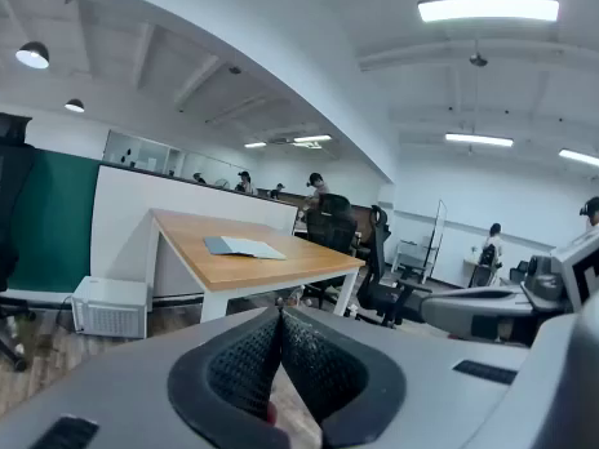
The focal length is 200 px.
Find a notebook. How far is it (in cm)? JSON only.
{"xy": [243, 248], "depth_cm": 77.9}
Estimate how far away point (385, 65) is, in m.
2.335
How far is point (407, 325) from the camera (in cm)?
177.3
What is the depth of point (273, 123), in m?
6.030
